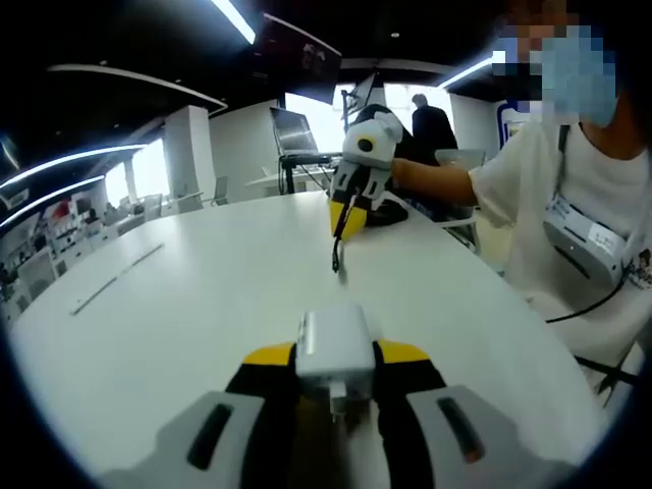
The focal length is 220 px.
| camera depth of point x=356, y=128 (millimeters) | 271 |
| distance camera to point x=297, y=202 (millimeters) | 619 |
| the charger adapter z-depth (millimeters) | 84 |
